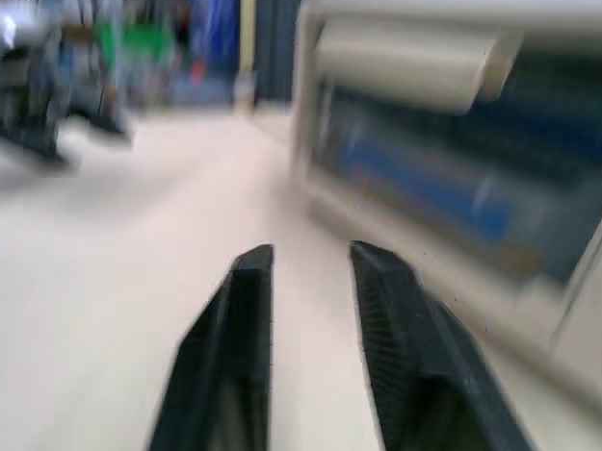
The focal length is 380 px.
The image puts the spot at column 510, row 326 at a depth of 22.1 centimeters.
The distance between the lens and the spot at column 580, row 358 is 19.1 centimeters.
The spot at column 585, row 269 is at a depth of 18.4 centimeters.
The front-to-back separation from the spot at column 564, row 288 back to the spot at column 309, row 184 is 16.9 centimeters.
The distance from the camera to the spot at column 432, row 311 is 6.8 centimeters.
